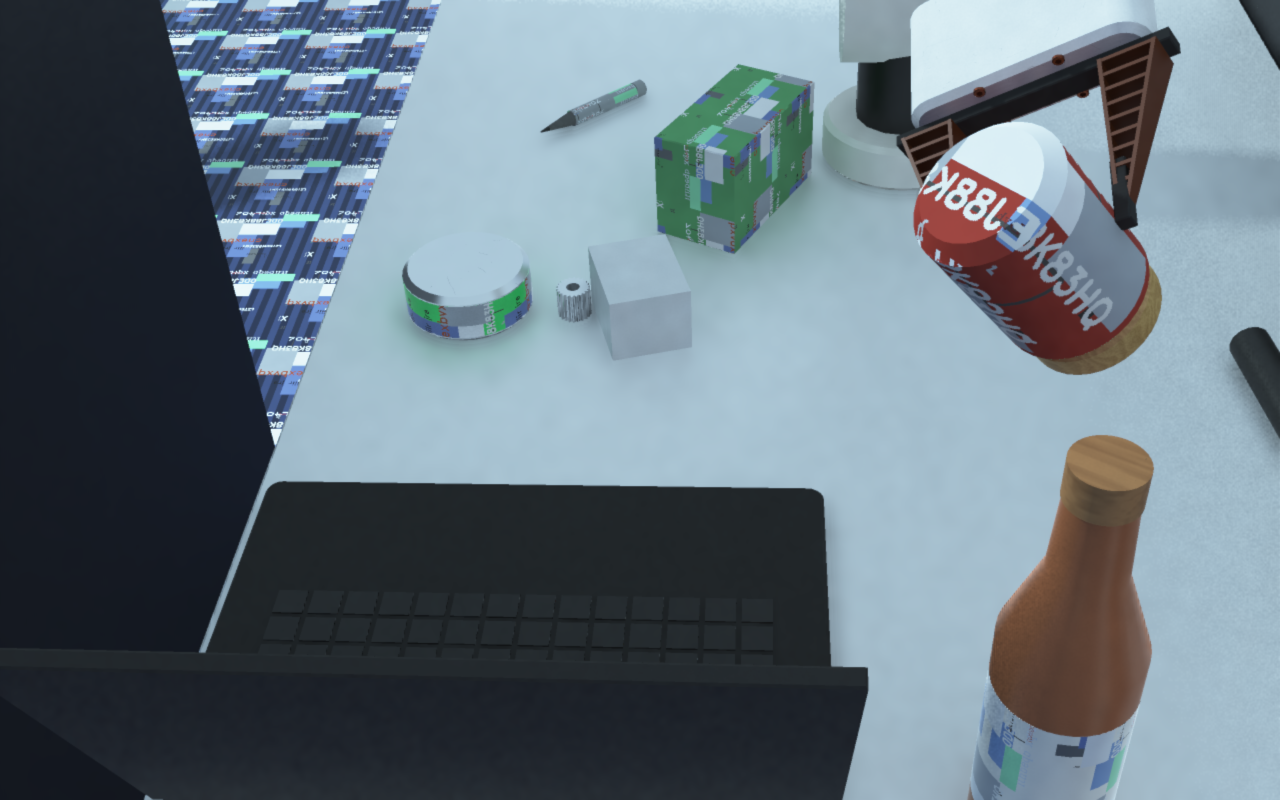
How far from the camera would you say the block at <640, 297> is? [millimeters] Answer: The camera sees the block at <640, 297> at a depth of 943 mm.
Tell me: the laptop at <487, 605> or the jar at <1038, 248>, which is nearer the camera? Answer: Between the laptop at <487, 605> and the jar at <1038, 248>, the one more in the foreground is the jar.
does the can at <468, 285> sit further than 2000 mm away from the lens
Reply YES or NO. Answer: NO
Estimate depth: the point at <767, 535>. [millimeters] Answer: The camera's distance to the point at <767, 535> comes out to 821 mm.
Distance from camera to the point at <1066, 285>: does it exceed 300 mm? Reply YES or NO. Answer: YES
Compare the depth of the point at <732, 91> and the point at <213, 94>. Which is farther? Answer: Ranking the point at <732, 91> and the point at <213, 94> by depth, the farther comes out as the point at <213, 94>.
